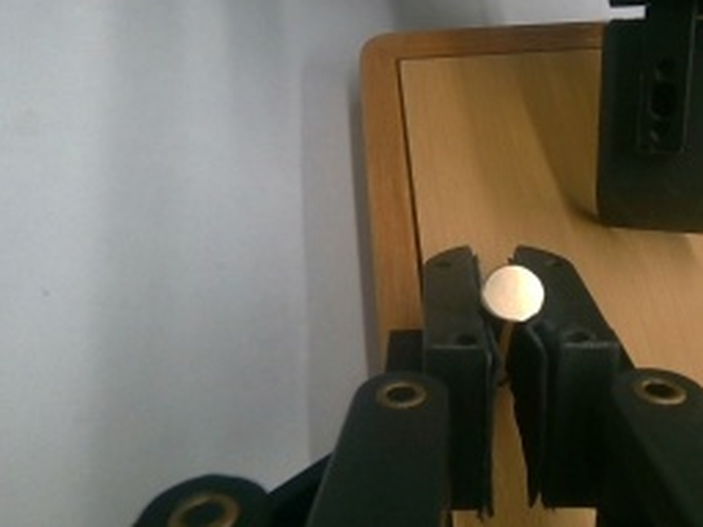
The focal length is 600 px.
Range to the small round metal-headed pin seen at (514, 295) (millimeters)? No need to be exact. 79
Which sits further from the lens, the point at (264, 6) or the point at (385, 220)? point at (264, 6)
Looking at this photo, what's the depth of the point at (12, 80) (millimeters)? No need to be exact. 116
